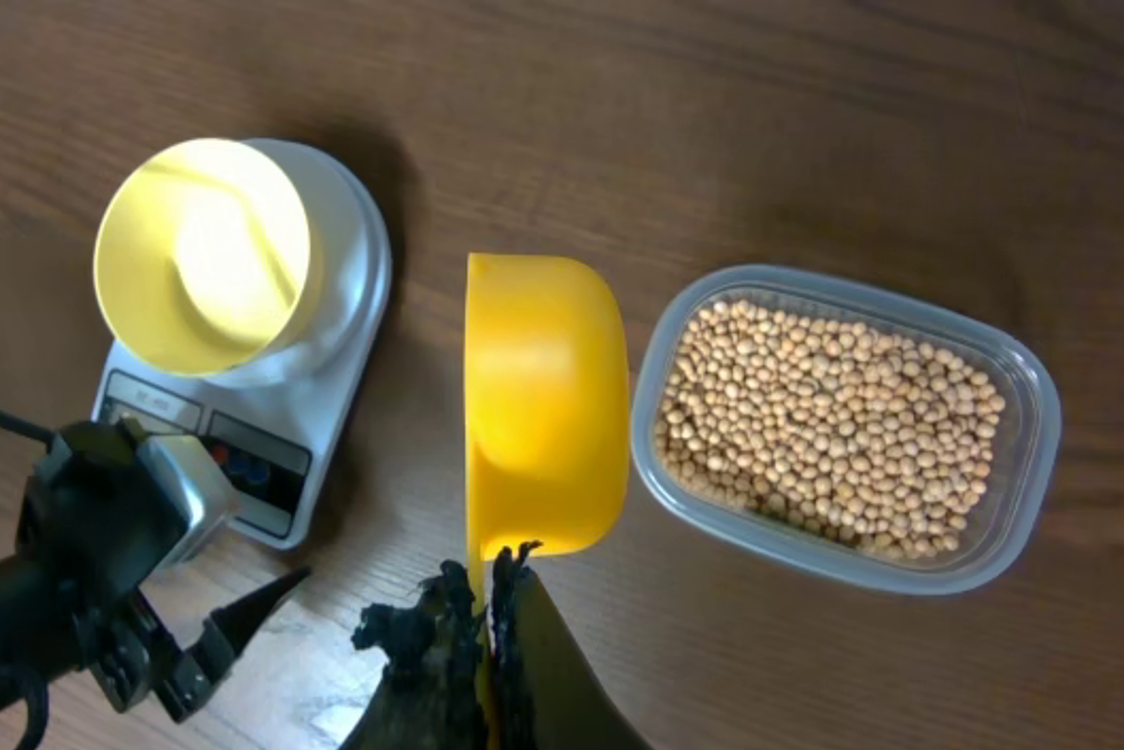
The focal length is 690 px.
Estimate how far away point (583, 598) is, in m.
0.371
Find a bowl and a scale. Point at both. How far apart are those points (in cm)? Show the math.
Bowl: pixel (816, 296), depth ≈ 29.8 cm
Scale: pixel (264, 411), depth ≈ 39.2 cm
Gap in the image plane ≈ 27.2 cm
Depth gap = 39.2 - 29.8 = 9.4 cm
Total distance = √(gap in the image plane² + depth gap²) = √(27.2² + 9.4²) = 28.8 cm
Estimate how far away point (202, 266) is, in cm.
38.1
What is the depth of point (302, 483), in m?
0.387
